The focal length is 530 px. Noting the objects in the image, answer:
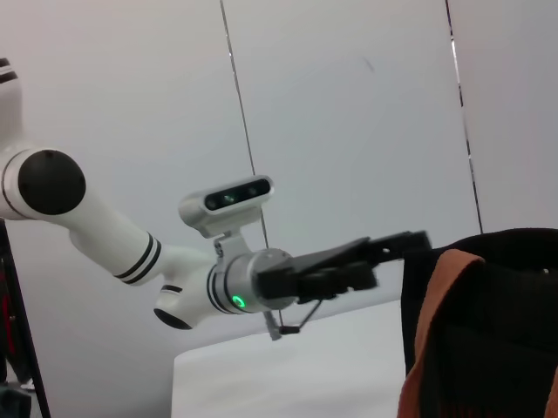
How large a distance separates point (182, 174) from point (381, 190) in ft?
1.152

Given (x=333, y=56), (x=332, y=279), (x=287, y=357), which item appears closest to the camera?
(x=332, y=279)

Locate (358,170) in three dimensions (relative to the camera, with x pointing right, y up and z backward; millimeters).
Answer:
(131, 71, -938)

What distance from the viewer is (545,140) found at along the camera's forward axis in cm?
95.2

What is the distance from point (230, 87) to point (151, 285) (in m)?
0.355

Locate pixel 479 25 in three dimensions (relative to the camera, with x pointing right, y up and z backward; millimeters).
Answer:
(338, 323, -930)

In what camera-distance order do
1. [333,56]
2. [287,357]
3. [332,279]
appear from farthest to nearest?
1. [333,56]
2. [287,357]
3. [332,279]

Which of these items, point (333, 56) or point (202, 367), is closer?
point (202, 367)

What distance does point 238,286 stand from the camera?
1.743 feet

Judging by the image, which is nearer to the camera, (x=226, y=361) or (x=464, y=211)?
(x=226, y=361)

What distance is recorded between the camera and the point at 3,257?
81.3cm

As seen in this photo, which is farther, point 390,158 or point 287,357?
point 390,158

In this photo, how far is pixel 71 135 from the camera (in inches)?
33.31

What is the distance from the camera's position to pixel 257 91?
0.897m

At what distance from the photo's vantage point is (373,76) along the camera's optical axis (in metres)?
0.933

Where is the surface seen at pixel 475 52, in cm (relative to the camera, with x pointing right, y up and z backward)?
(33.5, 27.8, -93.7)

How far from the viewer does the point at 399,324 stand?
0.818 m

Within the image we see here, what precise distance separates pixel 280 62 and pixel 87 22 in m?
0.312

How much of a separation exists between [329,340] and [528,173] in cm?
48.2

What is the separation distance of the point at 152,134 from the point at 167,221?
0.478ft

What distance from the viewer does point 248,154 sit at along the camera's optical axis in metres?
0.901

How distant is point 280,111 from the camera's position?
0.906 m

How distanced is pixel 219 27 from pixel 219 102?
0.401ft
